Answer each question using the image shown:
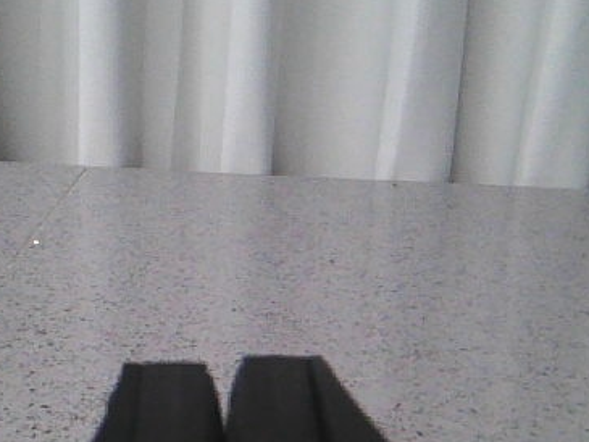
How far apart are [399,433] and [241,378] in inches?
9.72

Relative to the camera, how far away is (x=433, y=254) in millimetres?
548

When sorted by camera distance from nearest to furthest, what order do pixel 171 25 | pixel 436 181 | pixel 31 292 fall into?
pixel 31 292
pixel 171 25
pixel 436 181

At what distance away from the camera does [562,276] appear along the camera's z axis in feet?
1.729

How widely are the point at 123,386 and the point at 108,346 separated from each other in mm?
296

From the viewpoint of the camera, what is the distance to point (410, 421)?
348mm

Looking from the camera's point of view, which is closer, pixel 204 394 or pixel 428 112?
pixel 204 394

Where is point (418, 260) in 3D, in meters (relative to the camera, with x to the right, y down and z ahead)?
(0.081, 0.026, 0.535)

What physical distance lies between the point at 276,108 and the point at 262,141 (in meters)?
0.032

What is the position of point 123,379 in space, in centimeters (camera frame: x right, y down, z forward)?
(-2.2, 2.0, 10.1)

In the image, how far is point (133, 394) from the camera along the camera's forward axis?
0.318ft

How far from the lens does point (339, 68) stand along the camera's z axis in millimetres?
707

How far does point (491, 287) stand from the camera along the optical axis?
1.638 feet

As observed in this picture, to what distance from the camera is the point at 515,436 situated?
345 millimetres

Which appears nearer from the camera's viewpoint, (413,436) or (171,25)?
(413,436)

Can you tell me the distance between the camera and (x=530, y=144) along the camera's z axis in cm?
72.5

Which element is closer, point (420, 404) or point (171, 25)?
point (420, 404)

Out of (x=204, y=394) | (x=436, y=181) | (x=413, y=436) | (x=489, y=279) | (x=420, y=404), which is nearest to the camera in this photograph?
(x=204, y=394)

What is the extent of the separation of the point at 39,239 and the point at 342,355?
0.760 ft

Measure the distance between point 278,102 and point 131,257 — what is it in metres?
0.268

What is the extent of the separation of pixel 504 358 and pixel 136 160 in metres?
0.412

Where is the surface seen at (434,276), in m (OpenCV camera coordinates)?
(0.086, 0.034, 0.509)

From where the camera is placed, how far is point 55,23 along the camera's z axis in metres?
0.679
